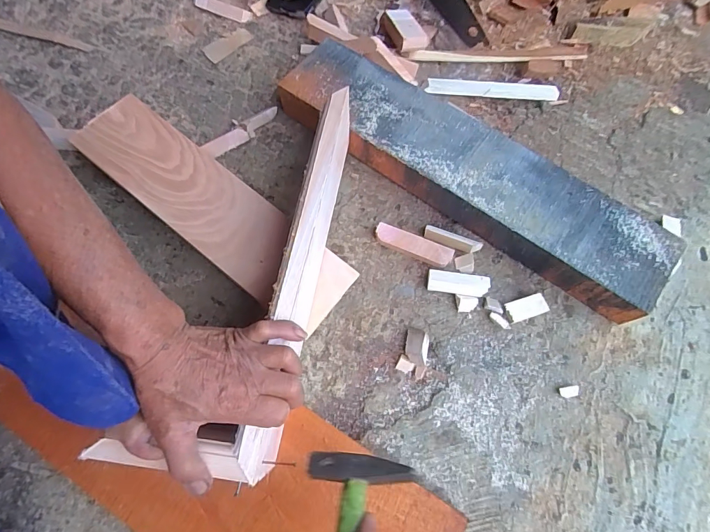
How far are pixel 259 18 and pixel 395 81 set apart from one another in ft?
1.06

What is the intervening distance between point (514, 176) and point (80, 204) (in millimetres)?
486

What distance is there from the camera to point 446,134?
21.98 inches

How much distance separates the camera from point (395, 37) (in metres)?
0.66

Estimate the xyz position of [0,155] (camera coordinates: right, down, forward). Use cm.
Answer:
(-20.7, -6.5, 23.3)

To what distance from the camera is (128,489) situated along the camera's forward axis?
0.42 metres

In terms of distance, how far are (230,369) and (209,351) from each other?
0.080 feet

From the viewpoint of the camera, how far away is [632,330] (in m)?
0.52

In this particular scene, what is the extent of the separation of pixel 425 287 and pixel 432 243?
0.206 feet

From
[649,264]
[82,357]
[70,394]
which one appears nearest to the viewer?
[82,357]

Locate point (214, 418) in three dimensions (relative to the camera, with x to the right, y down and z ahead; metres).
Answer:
(-0.116, 0.126, 0.328)

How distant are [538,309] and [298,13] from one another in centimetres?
64.3

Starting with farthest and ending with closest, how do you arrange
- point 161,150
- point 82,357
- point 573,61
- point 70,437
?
1. point 573,61
2. point 161,150
3. point 70,437
4. point 82,357

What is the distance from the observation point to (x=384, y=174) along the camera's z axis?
1.975ft

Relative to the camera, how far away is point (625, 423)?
48.3cm

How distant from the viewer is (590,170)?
611 millimetres

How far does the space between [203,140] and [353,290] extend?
342 mm

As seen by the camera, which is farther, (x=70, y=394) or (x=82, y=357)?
(x=70, y=394)

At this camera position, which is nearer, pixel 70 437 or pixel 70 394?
pixel 70 394

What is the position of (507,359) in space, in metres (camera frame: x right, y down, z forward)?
(0.196, 0.119, 0.510)

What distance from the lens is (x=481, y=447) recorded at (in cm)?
47.3

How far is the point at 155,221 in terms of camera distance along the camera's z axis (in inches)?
22.49

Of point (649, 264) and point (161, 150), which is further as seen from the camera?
point (161, 150)
